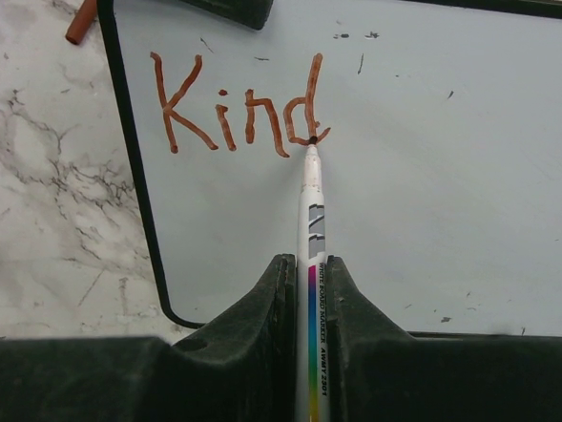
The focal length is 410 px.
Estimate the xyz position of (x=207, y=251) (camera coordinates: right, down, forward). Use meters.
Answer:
(-0.040, 0.023, 0.235)

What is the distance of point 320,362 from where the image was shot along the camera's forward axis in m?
0.110

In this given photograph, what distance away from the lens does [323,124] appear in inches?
7.15

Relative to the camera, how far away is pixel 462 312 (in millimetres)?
255

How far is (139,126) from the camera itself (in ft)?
0.620

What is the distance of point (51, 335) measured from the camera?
0.965ft

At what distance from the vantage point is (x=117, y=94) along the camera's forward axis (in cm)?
18.0

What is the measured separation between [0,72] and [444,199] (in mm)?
350

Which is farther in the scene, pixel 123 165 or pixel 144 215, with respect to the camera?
pixel 123 165

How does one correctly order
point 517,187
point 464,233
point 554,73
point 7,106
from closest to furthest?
point 554,73 → point 517,187 → point 464,233 → point 7,106

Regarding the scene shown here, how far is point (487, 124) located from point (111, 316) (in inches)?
10.50

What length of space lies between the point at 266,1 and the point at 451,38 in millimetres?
72

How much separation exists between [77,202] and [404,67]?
0.258 metres

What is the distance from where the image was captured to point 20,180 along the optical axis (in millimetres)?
324

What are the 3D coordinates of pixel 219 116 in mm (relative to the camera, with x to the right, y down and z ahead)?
(-26, -41, 183)

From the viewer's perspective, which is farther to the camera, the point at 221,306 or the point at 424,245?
the point at 221,306

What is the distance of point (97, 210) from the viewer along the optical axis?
0.319 m

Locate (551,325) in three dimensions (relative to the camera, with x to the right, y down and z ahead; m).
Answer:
(0.183, 0.077, 0.258)

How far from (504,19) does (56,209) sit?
308mm

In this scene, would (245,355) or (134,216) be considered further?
(134,216)

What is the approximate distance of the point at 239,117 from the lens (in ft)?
0.600

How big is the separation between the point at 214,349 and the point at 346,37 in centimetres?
13.1

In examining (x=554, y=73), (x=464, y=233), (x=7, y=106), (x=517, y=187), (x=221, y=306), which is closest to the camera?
(x=554, y=73)
